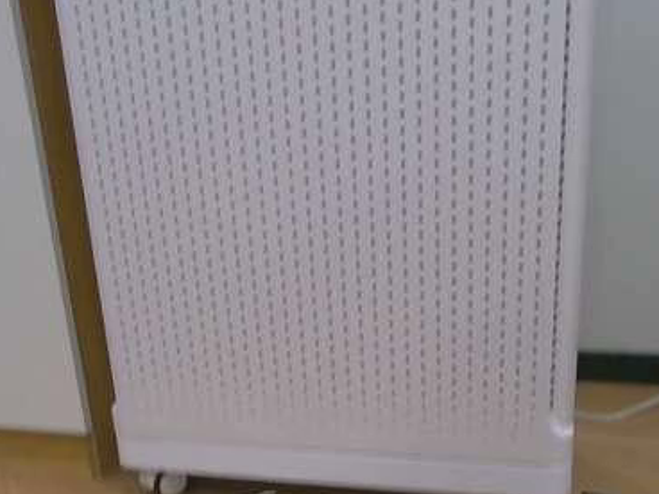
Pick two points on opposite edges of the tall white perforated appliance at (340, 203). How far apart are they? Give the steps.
True size ~ 54.8 cm
Edge pixels: (88, 203), (582, 203)
Size in pixels = 582 - 88 = 494 px
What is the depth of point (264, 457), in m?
0.860
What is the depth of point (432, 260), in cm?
74.0
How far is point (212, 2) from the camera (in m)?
0.705
